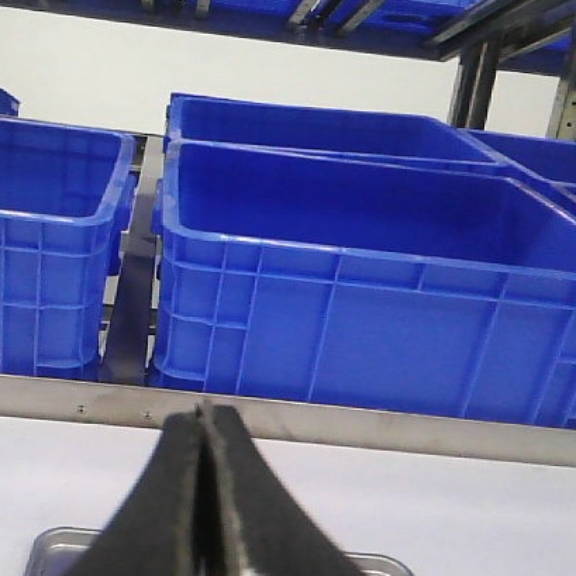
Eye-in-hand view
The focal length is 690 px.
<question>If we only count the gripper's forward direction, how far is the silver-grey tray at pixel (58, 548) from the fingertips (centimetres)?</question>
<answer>24.6 cm</answer>
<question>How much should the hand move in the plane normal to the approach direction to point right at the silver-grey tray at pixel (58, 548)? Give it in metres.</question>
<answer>0.087 m left, 0.241 m down</answer>
